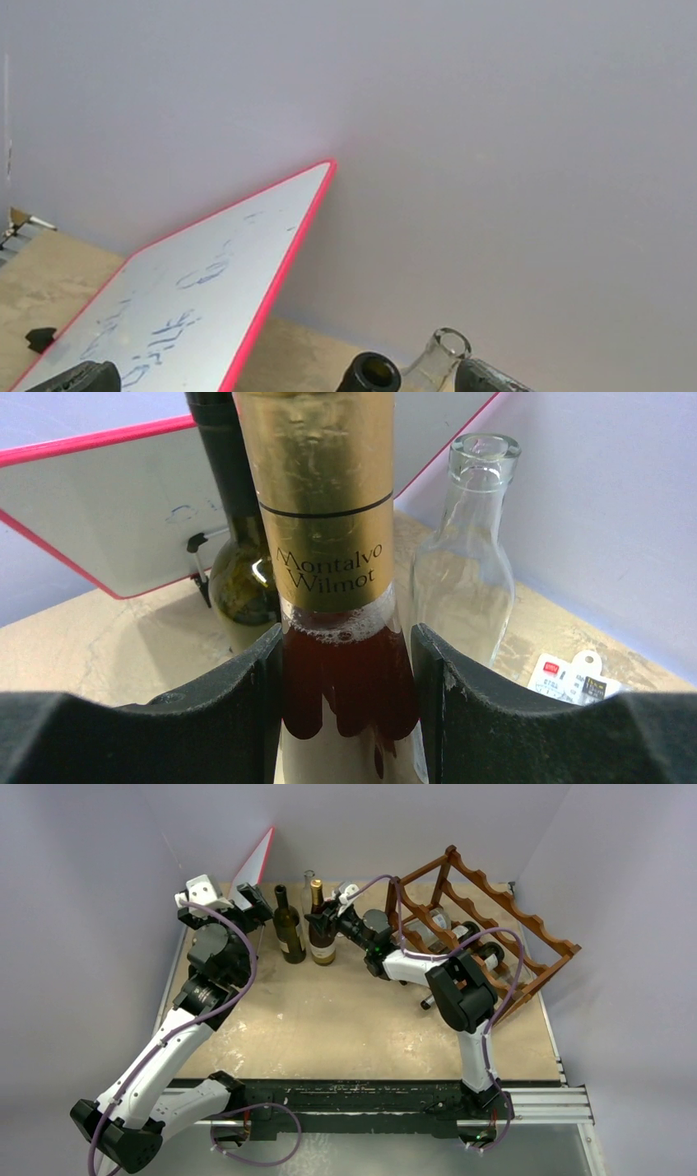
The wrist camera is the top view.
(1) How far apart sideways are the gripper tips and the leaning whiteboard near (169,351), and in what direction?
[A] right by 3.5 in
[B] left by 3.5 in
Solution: [B] left by 3.5 in
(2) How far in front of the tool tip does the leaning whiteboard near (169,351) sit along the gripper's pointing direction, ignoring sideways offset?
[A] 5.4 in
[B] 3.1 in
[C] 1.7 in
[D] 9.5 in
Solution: [A] 5.4 in
